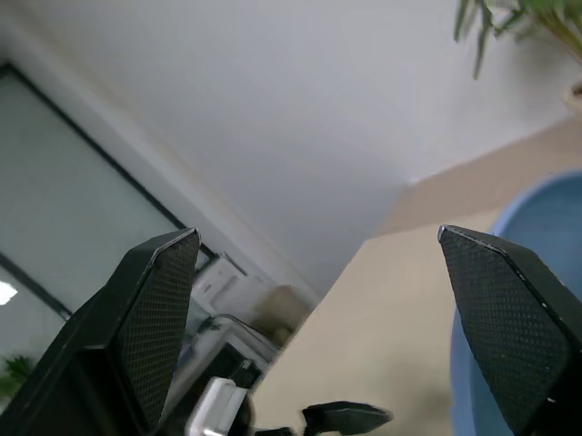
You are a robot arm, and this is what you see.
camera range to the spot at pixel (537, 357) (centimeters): 6.3
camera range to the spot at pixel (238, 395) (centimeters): 26.5
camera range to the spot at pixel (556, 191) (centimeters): 14.7
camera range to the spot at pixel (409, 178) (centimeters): 87.7
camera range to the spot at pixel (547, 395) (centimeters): 6.1
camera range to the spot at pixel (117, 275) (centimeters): 6.8
